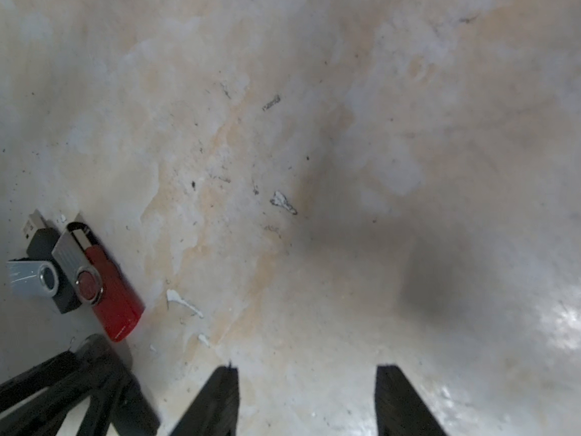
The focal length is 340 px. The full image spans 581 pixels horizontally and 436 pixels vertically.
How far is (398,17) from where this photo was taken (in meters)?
0.102

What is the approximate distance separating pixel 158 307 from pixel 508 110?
0.150 m

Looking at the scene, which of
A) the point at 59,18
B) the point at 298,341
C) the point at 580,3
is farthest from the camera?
the point at 59,18

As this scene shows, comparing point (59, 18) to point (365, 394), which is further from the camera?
point (59, 18)

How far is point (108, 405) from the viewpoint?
151 mm

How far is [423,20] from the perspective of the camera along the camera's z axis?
9.9cm

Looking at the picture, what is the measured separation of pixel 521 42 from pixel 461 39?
1.5 cm

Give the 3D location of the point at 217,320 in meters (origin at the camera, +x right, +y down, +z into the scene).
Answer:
(-0.030, 0.039, 0.143)

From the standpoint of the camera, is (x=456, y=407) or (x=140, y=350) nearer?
(x=456, y=407)

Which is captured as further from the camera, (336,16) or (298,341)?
(298,341)

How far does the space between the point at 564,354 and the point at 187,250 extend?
131 mm

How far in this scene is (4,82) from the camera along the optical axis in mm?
176

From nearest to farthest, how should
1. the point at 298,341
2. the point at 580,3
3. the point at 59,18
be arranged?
the point at 580,3, the point at 298,341, the point at 59,18

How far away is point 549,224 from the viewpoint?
0.312 feet

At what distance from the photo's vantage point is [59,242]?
16.0 centimetres

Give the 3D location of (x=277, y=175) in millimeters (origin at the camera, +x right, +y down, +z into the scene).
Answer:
(-5, -15, 124)

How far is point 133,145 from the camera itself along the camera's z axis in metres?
0.148

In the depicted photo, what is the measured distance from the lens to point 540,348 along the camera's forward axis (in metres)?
0.101

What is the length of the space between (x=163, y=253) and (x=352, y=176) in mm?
89

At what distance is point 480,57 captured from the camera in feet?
0.313

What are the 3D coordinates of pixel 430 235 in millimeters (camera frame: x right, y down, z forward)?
(44, 5, 107)

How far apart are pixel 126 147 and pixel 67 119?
0.132 ft

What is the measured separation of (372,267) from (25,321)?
0.197 meters
